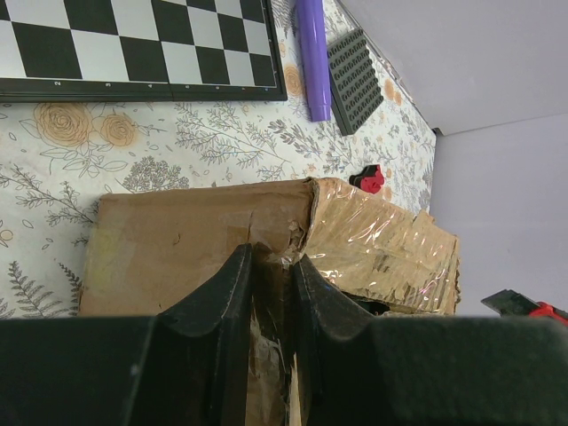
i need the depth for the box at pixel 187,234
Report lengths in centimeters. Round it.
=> It's 18 cm away.
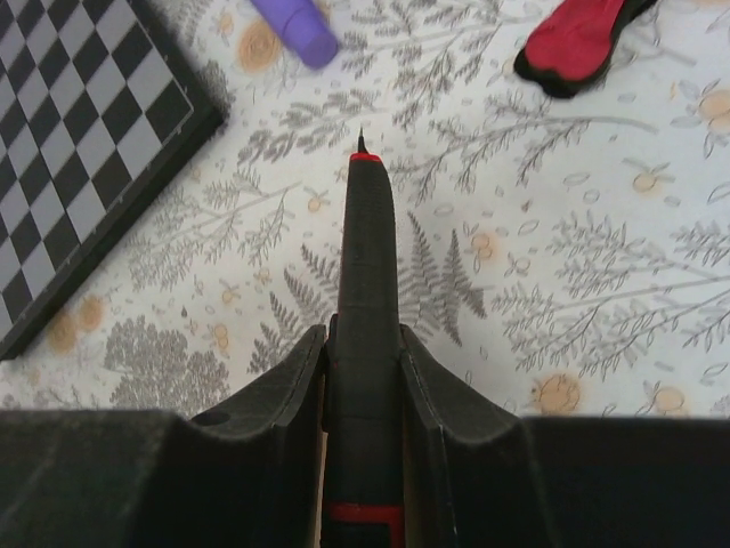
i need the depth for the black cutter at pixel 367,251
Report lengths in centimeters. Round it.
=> It's 13 cm away.
